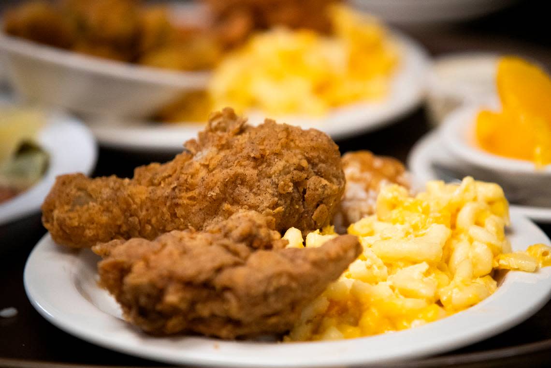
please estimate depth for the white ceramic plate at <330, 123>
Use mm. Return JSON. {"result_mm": 574}
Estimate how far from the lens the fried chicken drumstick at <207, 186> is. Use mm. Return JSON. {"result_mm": 397}
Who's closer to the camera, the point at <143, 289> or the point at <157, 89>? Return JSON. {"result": "point at <143, 289>"}
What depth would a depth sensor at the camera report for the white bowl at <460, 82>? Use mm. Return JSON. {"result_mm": 632}
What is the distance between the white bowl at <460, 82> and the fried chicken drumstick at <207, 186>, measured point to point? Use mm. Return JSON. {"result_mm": 291}
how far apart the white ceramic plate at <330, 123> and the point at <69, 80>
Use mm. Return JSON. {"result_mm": 165}
